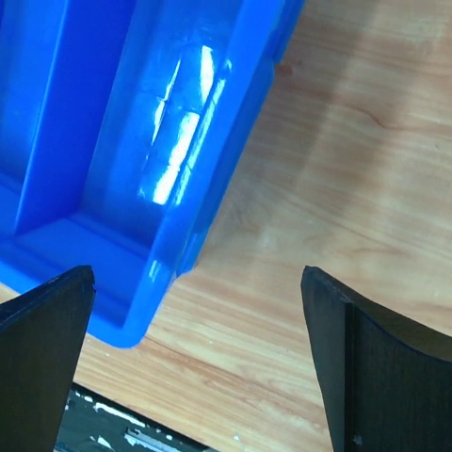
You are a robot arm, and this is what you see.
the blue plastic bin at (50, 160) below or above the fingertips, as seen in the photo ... Above
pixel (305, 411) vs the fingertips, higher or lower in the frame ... Lower
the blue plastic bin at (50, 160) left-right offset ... Left 82 millimeters
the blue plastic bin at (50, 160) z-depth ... 218 millimeters
